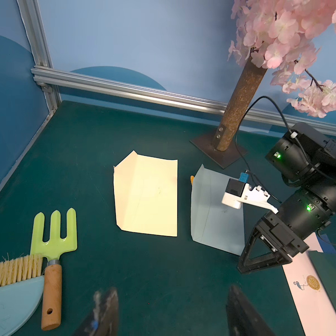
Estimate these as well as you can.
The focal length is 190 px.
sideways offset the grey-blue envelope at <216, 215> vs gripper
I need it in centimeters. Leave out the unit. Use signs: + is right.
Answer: 9.8
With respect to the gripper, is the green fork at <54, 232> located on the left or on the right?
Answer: left
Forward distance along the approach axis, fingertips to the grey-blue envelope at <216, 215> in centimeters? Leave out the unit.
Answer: 28.4
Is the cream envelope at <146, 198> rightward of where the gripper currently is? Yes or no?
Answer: no
